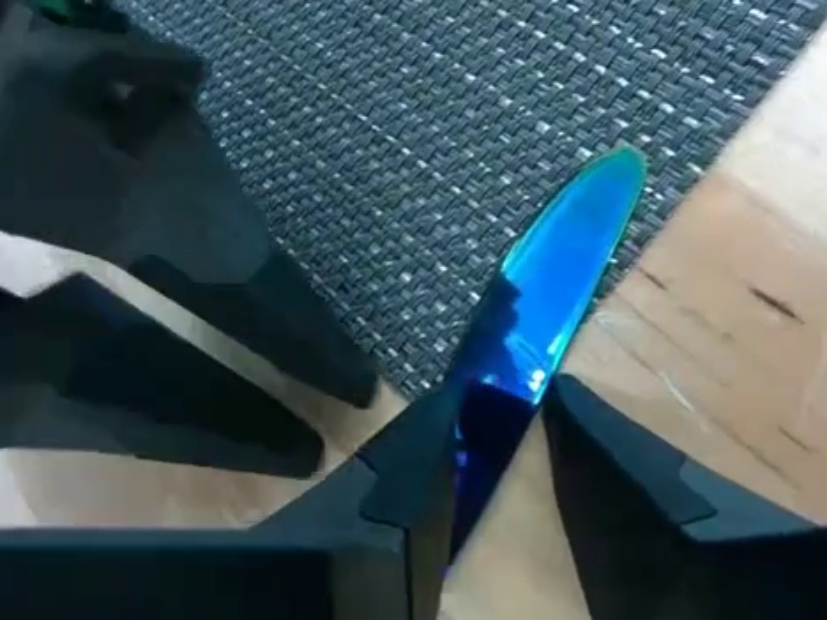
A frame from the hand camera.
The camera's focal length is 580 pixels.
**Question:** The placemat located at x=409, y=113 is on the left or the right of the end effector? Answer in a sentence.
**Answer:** For alignment with the placemat located at x=409, y=113, the direction of travel is left.

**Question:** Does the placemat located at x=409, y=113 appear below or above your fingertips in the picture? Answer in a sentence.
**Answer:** In the picture, the placemat located at x=409, y=113 is above the fingertips.

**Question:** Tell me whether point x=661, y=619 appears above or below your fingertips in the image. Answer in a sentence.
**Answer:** Point x=661, y=619 appears below the fingertips in the image.

